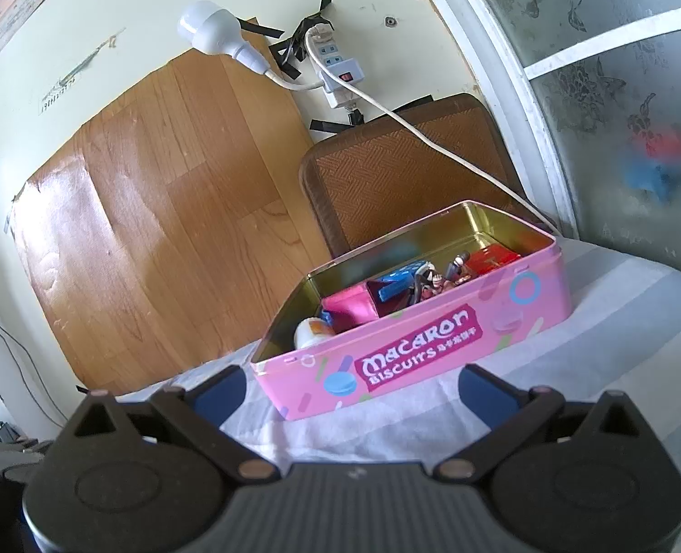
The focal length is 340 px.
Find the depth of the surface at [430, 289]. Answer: Around 36.3 cm.
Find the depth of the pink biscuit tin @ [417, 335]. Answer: Around 26.8 cm.
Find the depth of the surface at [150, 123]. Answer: Around 51.0 cm.
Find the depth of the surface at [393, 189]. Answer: Around 55.9 cm.
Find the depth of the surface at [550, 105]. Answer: Around 44.0 cm.
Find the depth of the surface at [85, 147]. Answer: Around 50.9 cm.
